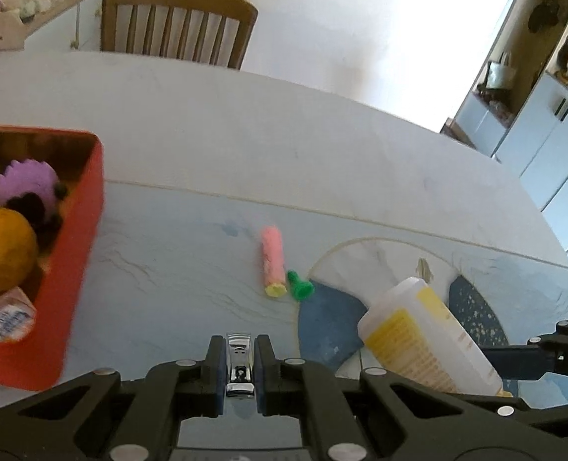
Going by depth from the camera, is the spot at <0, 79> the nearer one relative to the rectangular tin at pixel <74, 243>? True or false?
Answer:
false
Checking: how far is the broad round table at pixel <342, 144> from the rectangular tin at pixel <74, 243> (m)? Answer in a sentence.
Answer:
The broad round table at pixel <342, 144> and the rectangular tin at pixel <74, 243> are 0.363 metres apart.
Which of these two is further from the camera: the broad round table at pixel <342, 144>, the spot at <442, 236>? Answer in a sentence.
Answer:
Looking at the broad round table at pixel <342, 144> and the spot at <442, 236>, the one further back is the broad round table at pixel <342, 144>.
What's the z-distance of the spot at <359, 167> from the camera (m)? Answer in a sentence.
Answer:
The spot at <359, 167> lies at roughly 0.453 metres from the camera.
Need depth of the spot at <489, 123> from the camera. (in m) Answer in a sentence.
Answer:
From the viewpoint of this photo, the spot at <489, 123> is 2.510 metres away.
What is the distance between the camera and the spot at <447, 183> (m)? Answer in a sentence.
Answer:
The z-distance from the camera to the spot at <447, 183> is 0.511 metres.
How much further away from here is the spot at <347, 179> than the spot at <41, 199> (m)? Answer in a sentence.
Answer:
Taking the spot at <41, 199> as the reference, the spot at <347, 179> is farther away by 0.204 metres.
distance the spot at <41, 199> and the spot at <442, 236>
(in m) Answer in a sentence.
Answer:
Measured in 3D, the distance from the spot at <41, 199> to the spot at <442, 236> is 0.408 metres.
